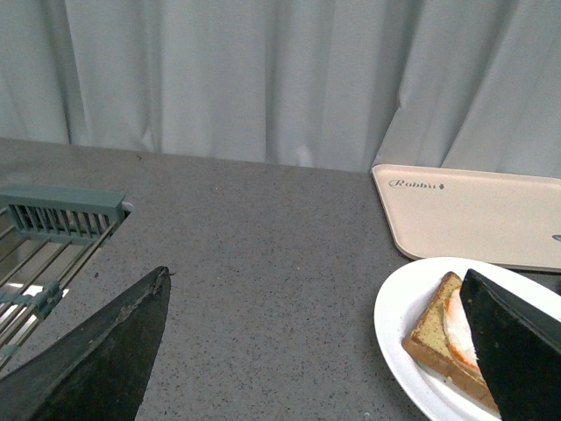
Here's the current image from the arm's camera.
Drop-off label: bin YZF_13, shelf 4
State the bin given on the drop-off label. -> YZF_13
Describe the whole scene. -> A dark grey tabletop stands in front of a pale curtain-like backdrop, with a grey-green slatted rack at the left and a light tan board with rounded corners at the right. A white plate at the lower right holds toasted-looking bread with something white against it. Two dark gripper fingers reach in from the lower edges.
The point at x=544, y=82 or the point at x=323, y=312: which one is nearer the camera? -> point at x=323, y=312
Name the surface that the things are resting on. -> a dark grey tabletop
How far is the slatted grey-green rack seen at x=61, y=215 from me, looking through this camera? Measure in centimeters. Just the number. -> 55.0
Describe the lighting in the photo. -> soft and fairly even
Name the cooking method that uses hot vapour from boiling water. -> steaming
